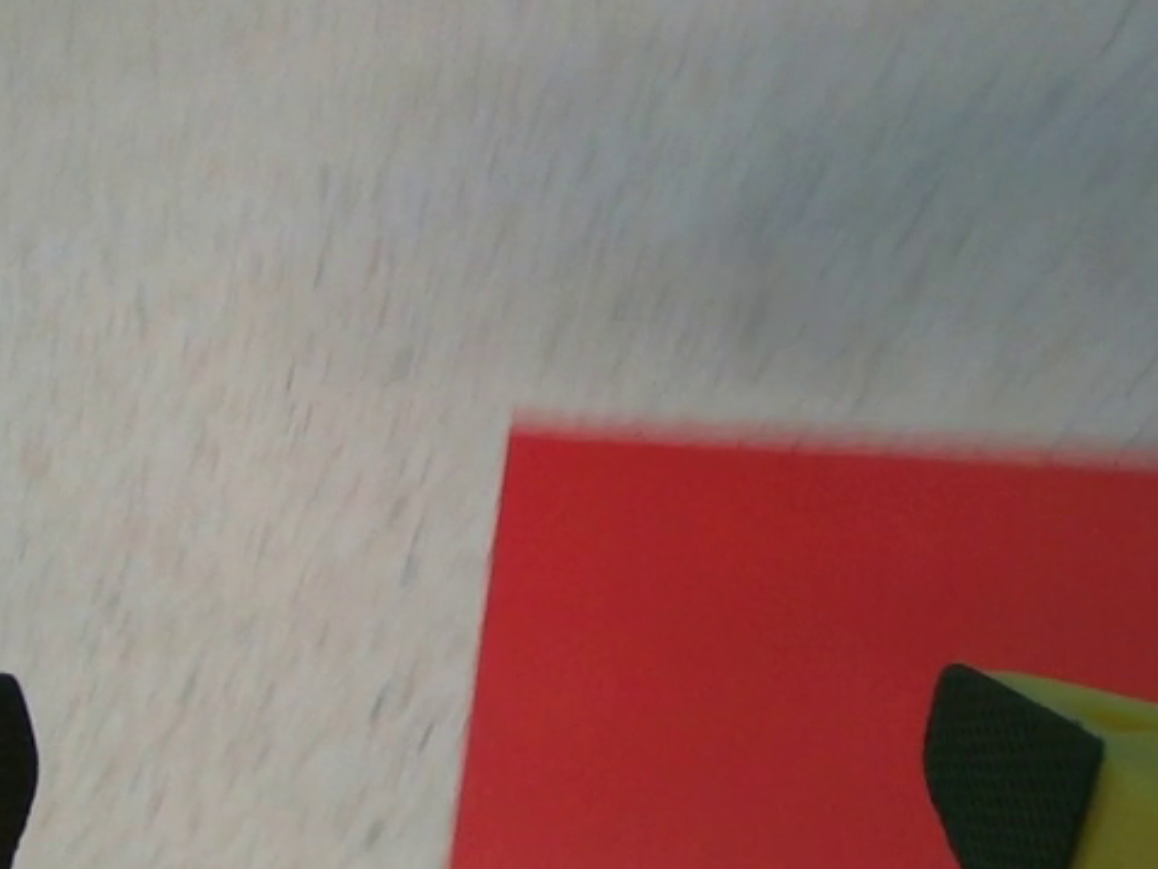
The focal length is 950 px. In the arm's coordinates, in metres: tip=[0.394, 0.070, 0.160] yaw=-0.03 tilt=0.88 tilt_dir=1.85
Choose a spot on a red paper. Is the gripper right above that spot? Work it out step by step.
Red paper: pixel (722, 626)
Where the gripper would land: (699, 723)
Error right in the image ≈ 0.007 m
Error up in the image ≈ 0.022 m
Image right, in the arm's axes = (cos(yaw), sin(yaw)) = (cos(-0.03), sin(-0.03)) = (1.000, -0.030)
Image up, in the arm's axes = (-sin(yaw), cos(yaw)) = (0.030, 1.000)
Move = error right × image right + error up × image up = 0.007 × (1.000, -0.030) + 0.022 × (0.030, 1.000) = (0.008, 0.022) m
New position = tip + move = (0.394, 0.070) + (0.008, 0.022) = (0.402, 0.092) m
Length of the move = √(0.008² + 0.022²) = 0.023 m
Lined up (within 0.02 m)? 0.023 ≥ 0.02, so no
